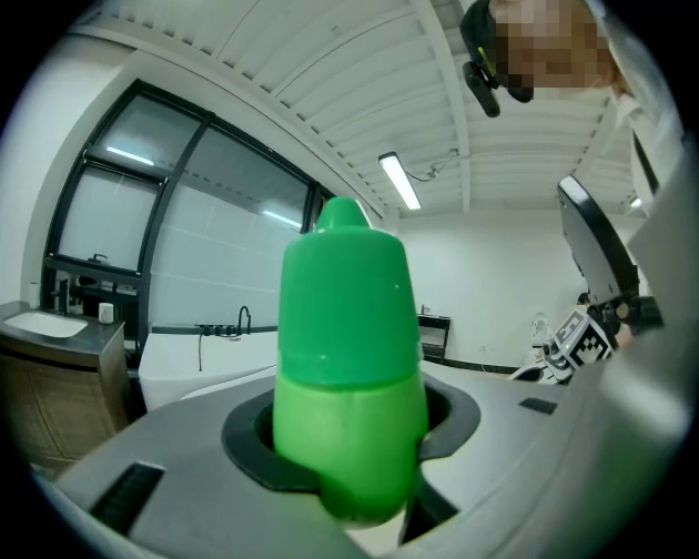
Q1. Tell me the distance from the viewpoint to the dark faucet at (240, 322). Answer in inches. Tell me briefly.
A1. Seen from the camera, the dark faucet at (240, 322) lies at a depth of 52 inches.

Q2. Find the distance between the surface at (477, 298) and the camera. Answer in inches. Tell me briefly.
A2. Along the camera's viewing axis, the surface at (477, 298) is 87 inches out.

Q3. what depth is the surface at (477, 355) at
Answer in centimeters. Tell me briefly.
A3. The surface at (477, 355) is at a depth of 208 centimeters.

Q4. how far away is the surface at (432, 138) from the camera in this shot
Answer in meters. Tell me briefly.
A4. From where the picture was taken, the surface at (432, 138) is about 1.37 meters away.

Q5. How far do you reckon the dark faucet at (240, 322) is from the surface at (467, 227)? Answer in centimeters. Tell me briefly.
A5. The Euclidean distance from the dark faucet at (240, 322) to the surface at (467, 227) measures 336 centimeters.

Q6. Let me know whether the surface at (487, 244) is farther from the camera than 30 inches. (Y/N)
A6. Y

